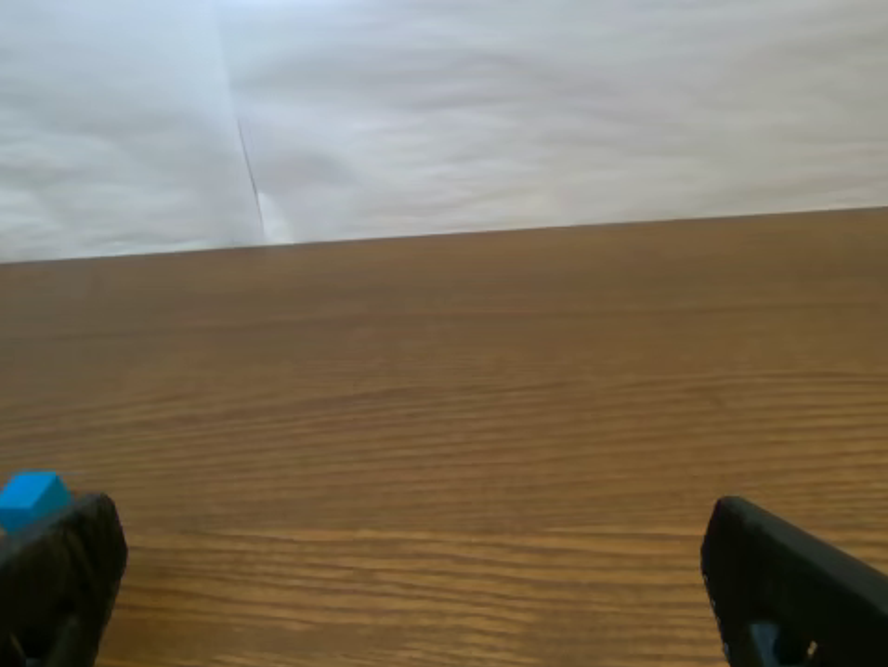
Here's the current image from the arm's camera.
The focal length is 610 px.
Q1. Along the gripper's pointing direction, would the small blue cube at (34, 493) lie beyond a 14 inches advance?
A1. No.

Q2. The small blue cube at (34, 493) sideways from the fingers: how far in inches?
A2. left by 8.3

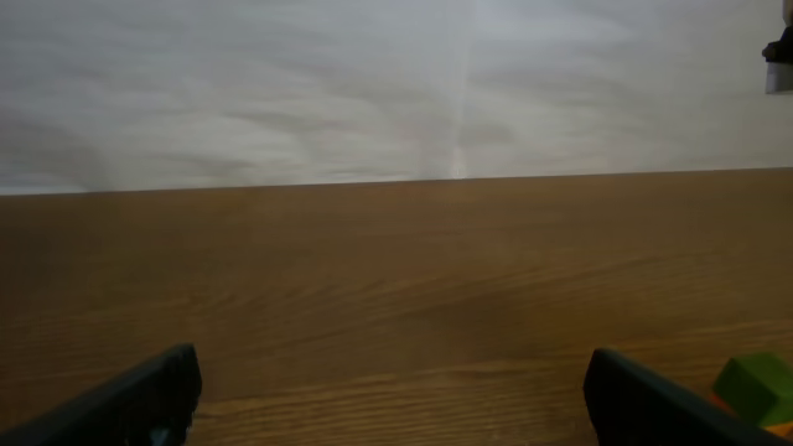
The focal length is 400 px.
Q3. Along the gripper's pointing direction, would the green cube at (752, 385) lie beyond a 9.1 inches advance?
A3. No.

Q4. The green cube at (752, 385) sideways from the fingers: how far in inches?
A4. right by 7.4

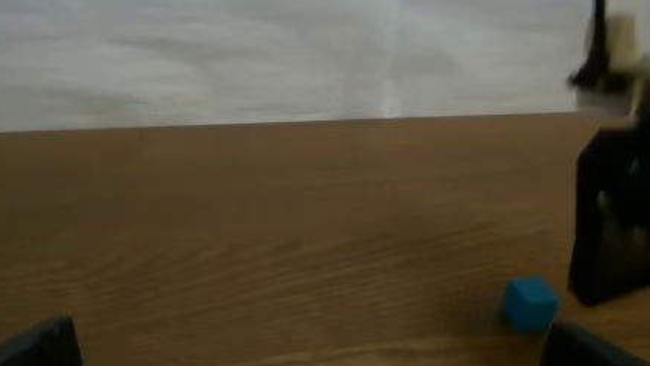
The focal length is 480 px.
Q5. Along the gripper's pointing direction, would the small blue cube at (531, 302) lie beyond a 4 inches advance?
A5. Yes.

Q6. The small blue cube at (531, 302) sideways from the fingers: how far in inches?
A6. right by 5.7

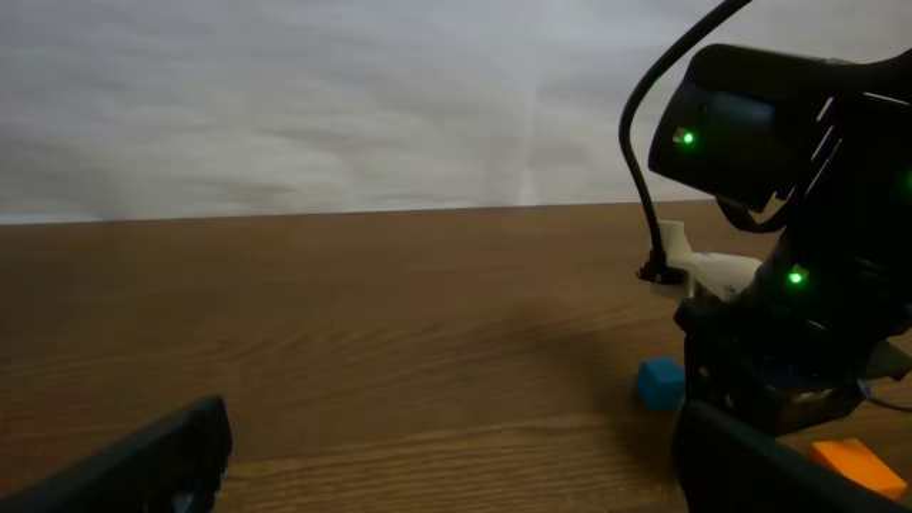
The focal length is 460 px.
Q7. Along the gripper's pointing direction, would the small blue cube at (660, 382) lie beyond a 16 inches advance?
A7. No.

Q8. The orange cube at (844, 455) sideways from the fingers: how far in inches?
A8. right by 7.7

